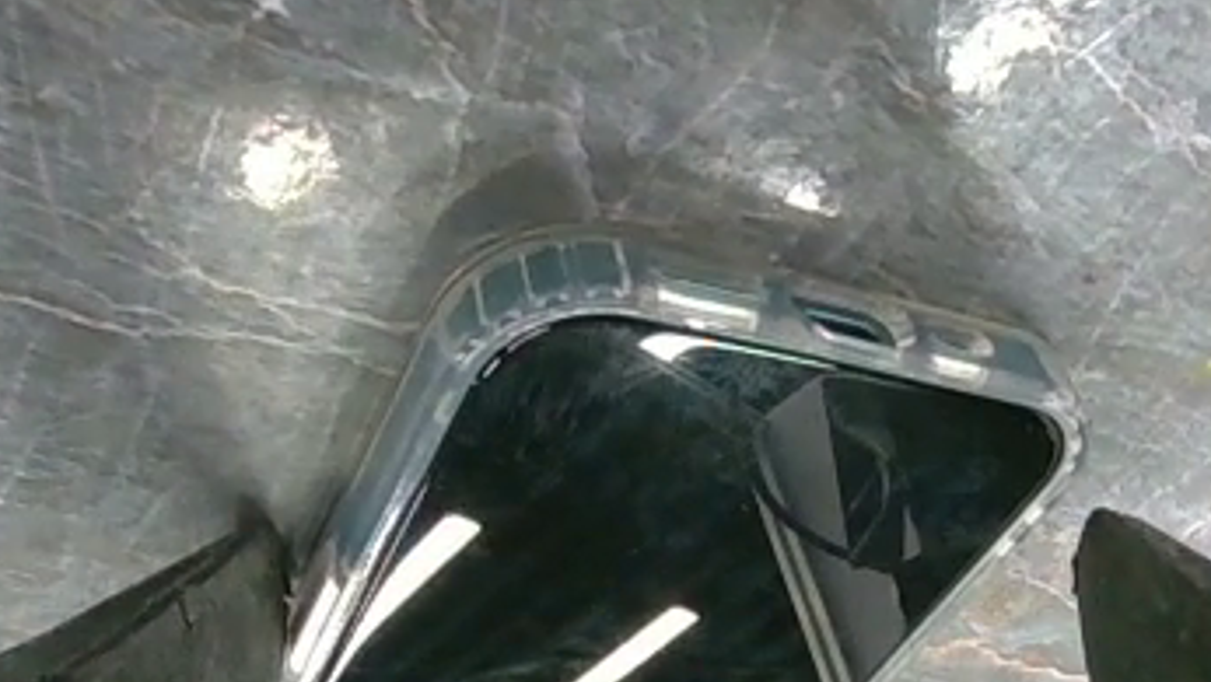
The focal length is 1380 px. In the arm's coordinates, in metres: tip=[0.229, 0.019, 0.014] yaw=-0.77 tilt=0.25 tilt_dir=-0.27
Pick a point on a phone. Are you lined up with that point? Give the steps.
Phone: pixel (670, 494)
Where the gripper would land: (680, 539)
Gap right in the image ≈ -0.001 m
Gap up in the image ≈ 0.010 m
Image right, in the arm's axes = (cos(yaw), sin(yaw)) = (cos(-0.77), sin(-0.77)) = (0.718, -0.696)
Image up, in the arm's axes = (-sin(yaw), cos(yaw)) = (0.696, 0.718)
Move = gap right * image right + gap up * image up = -0.001 * (0.718, -0.696) + 0.010 * (0.696, 0.718) = (0.006, 0.008) m
New position = tip + move = (0.229, 0.019) + (0.006, 0.008) = (0.235, 0.027) m
Length of the move = sqrt(0.006^2 + 0.008^2) = 0.010 m
Lined up (within 0.02 m)? 0.010 < 0.02, so yes
